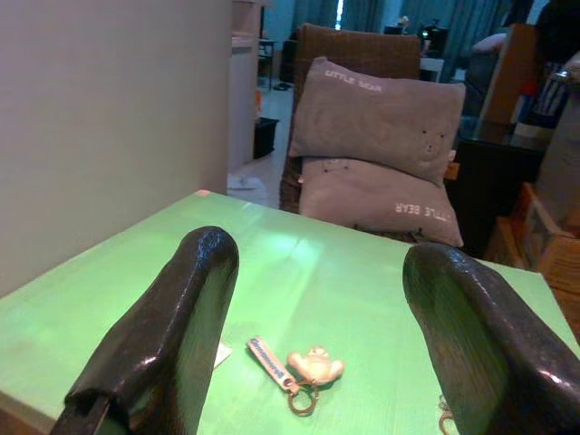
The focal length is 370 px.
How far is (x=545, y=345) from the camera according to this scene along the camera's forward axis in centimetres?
6.1

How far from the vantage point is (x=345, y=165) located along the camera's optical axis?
95.3cm

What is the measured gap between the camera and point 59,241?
476 mm

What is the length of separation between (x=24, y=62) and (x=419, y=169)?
0.829m

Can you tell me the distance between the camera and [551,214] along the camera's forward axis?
39.53 inches

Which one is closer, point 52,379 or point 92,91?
point 52,379

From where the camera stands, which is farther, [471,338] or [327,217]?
[327,217]

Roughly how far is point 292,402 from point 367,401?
0.238 ft

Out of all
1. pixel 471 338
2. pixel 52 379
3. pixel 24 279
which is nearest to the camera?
pixel 471 338

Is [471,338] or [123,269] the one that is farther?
[123,269]

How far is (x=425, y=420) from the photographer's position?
0.336 meters

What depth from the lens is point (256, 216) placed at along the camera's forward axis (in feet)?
2.222

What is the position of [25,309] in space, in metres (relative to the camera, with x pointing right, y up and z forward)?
(-0.293, -0.103, 0.404)

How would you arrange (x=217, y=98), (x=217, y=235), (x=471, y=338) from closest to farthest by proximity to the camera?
(x=471, y=338) → (x=217, y=235) → (x=217, y=98)

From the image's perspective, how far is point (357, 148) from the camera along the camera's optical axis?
37.05 inches

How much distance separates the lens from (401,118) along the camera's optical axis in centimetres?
91.7

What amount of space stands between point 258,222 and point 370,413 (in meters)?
0.384

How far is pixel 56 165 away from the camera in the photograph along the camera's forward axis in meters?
0.451

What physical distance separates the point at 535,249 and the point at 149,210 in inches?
38.60

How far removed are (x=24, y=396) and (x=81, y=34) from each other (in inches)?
15.51

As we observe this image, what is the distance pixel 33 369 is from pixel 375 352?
335 mm

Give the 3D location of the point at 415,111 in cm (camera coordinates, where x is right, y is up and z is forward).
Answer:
(30.7, 26.0, 91.6)

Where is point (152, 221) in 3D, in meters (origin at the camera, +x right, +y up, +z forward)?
(-0.229, -0.009, 0.606)
